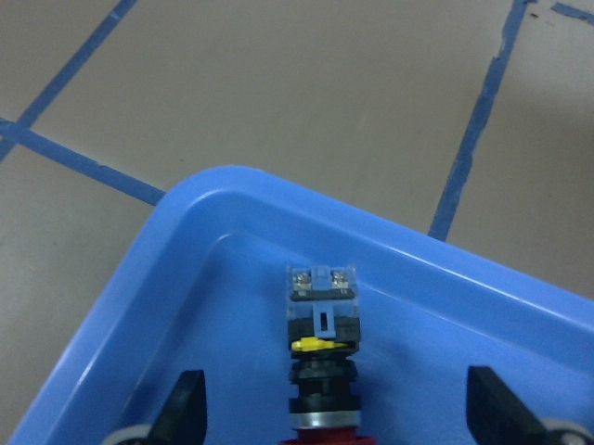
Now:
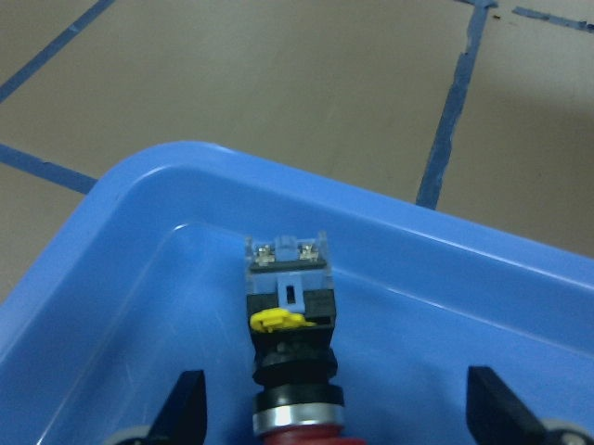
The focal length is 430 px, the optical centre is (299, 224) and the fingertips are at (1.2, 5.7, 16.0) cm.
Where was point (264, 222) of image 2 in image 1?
[301, 240]
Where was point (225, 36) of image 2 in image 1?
[262, 28]
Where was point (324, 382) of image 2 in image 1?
[347, 393]
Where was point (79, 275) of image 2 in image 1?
[147, 294]
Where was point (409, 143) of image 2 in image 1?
[433, 157]
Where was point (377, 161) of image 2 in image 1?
[401, 175]
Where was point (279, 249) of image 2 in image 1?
[315, 279]
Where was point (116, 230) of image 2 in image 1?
[175, 250]
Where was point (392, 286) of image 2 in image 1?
[407, 300]
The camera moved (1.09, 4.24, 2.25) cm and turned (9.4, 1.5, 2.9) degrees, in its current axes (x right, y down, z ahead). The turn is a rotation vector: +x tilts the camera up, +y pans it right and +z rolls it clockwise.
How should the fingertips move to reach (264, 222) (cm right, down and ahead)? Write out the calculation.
Match in image 1: (301, 240)
Lens distortion: small
Corrected for the turn = (301, 240) rotated by (-9.4, -1.5, -2.9) degrees = (292, 312)
Parallax in y = 312 − 222 = 90 px
Pixels from centre = 312 − 224 = 88 px
Depth = (focal length × move down − pixels from centre × move ahead) ÷ parallax = (430 × 4.24 − 88 × 2.25) ÷ 90 = (1823.2 − 198) ÷ 90 = 1625.2 ÷ 90 = 18.1 cm
Right of the camera = (x − centre x) × depth ÷ focal length = (264 − 299) × 18.1 ÷ 430 = -1.5 cm
Down from the camera = (y − centre y) × depth ÷ focal length = (222 − 224) × 18.1 ÷ 430 = -0.1 cm
From the fingertips = (right, down, depth) − fingertips = (-1.5, -0.1, 18.1) − (1.2, 5.7, 16.0) = (-2.7, -5.8, 2.1) cm
Between the fingers? no
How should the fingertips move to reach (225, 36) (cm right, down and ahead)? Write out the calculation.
Match in image 1: (262, 28)
Lens distortion: small
Corrected for the turn = (262, 28) rotated by (-9.4, -1.5, -2.9) degrees = (245, 110)
Parallax in y = 110 − 36 = 74 px
Pixels from centre = 110 − 224 = -114 px
Depth = (focal length × move down − pixels from centre × move ahead) ÷ parallax = (430 × 4.24 − (-114) × 2.25) ÷ 74 = (1823.2 − (-256.5)) ÷ 74 = 2079.7 ÷ 74 = 28.1 cm
Right of the camera = (x − centre x) × depth ÷ focal length = (225 − 299) × 28.1 ÷ 430 = -4.8 cm
Down from the camera = (y − centre y) × depth ÷ focal length = (36 − 224) × 28.1 ÷ 430 = -12.3 cm
From the fingertips = (right, down, depth) − fingertips = (-4.8, -12.3, 28.1) − (1.2, 5.7, 16.0) = (-6.0, -18.0, 12.1) cm
Between the fingers? no
